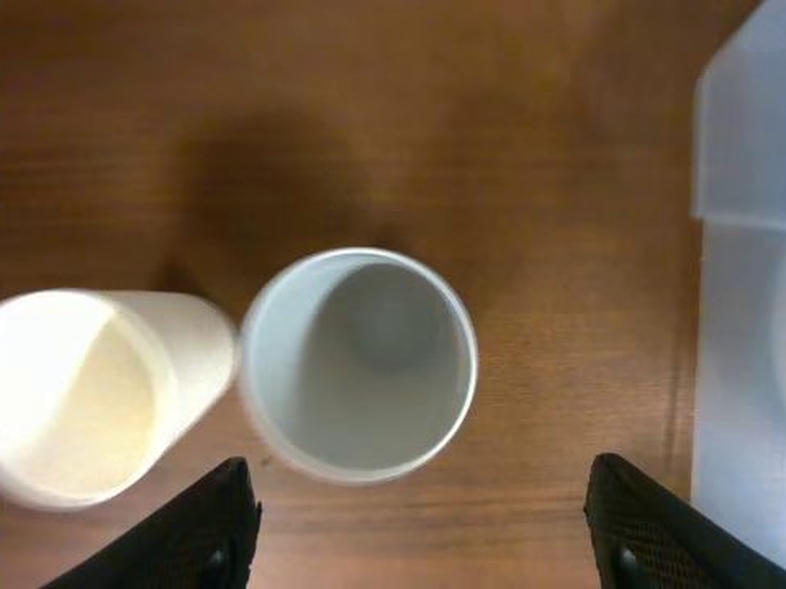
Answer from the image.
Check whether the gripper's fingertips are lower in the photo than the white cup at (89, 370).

Yes.

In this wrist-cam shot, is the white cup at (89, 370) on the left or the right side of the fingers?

Left.

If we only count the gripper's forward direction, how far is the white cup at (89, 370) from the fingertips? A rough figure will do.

Around 13 centimeters.

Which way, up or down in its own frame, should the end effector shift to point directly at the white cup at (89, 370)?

Down.

